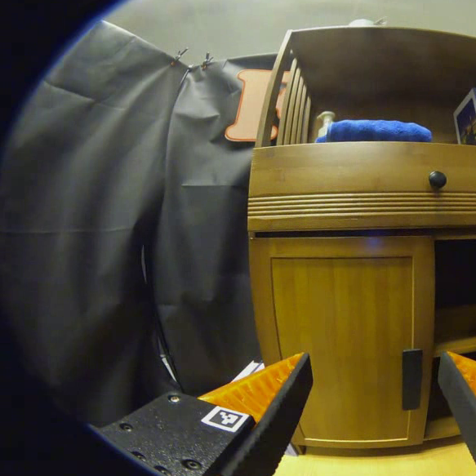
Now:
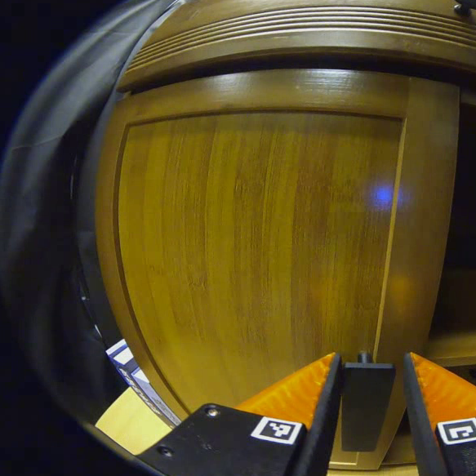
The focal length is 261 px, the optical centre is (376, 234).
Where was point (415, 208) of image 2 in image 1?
[419, 289]
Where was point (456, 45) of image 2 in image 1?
[430, 213]
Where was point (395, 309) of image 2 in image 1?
[417, 329]
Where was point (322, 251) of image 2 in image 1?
[386, 310]
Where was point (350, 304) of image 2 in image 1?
[399, 330]
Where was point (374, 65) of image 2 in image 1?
[393, 231]
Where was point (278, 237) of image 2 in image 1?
[368, 306]
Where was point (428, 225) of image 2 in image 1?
[425, 295]
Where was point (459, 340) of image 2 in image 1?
[452, 344]
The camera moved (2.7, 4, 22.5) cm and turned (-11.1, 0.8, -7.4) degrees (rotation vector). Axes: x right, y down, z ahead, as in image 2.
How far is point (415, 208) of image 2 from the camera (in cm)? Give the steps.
In image 1: (419, 289)
Lens distortion: too large to triangulate
Depth by eye ≈ 13.8 cm
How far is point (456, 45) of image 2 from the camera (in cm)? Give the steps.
In image 1: (430, 213)
Lens distortion: too large to triangulate
Depth by eye ≈ 10.3 cm
